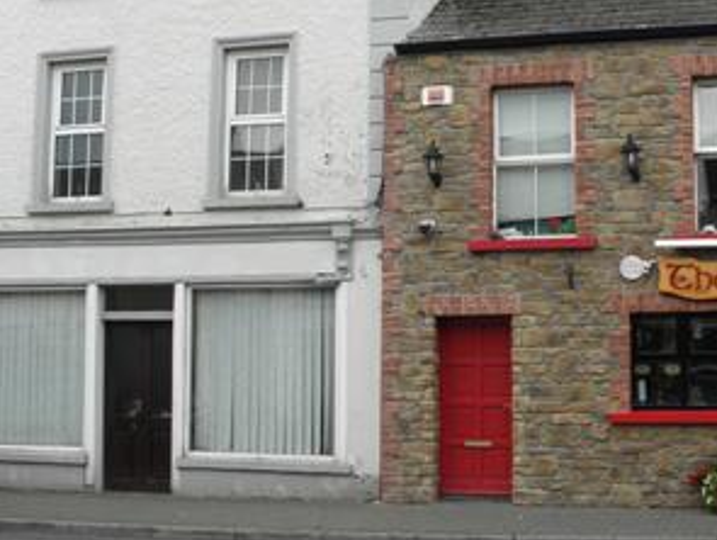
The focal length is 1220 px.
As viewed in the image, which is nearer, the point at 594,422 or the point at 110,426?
the point at 594,422

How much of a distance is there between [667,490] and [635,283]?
2395 mm

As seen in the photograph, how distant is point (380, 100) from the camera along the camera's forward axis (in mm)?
15460

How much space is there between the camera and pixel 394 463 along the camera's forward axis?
14857 mm

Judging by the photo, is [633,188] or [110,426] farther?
[110,426]

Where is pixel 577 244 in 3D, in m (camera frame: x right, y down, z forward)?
(2.58, -0.30, 14.30)

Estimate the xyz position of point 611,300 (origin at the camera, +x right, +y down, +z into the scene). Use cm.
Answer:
(297, 36, 1420)

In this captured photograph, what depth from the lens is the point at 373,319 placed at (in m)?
15.4

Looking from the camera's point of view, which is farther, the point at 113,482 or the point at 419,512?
the point at 113,482

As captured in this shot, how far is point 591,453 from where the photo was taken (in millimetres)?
14131

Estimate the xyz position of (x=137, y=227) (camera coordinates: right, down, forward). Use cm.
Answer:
(-288, -57, 1654)

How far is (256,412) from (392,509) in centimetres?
256

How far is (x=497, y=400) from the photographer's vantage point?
14856 millimetres

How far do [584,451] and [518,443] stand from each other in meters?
0.78

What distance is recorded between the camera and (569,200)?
14.7m

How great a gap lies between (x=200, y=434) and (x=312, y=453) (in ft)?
5.27

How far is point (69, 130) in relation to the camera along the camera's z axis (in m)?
17.3

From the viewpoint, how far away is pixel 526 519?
13.2 meters

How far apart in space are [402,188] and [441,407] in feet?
8.93

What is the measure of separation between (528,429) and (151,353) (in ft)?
17.3

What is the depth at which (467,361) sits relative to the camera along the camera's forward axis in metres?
15.0
